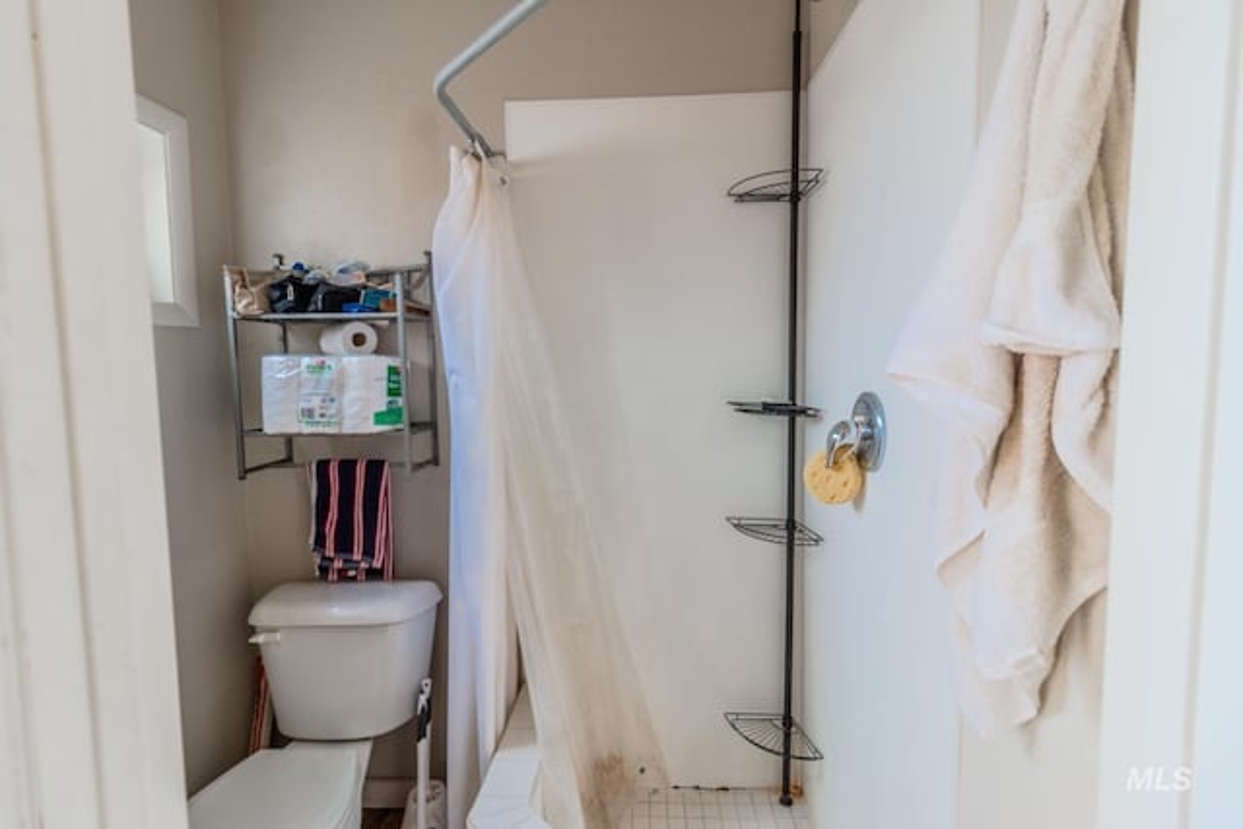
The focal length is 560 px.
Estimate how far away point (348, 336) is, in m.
1.532
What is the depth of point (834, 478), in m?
1.114
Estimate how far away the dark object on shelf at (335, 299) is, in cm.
147.9
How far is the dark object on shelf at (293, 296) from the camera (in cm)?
147.6
